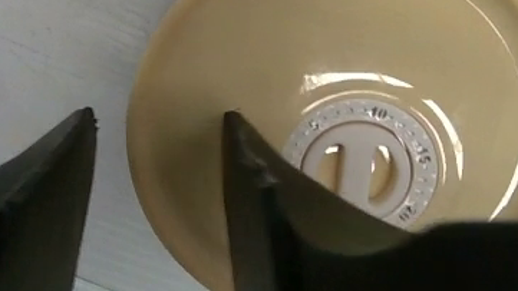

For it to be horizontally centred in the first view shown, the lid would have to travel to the left.
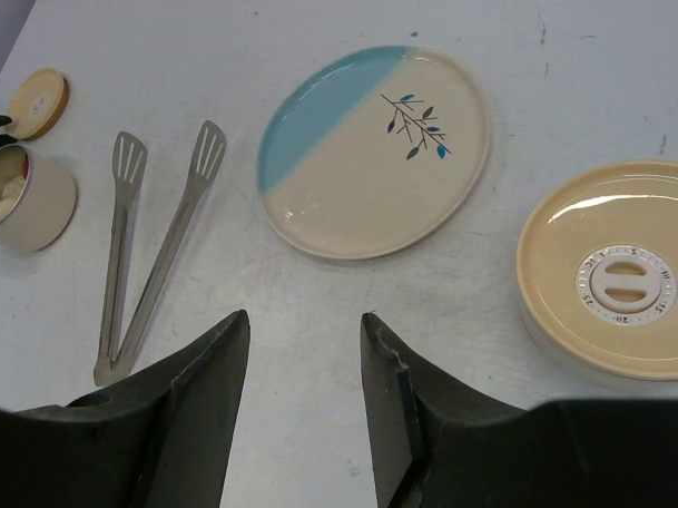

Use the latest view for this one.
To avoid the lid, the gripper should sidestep left.
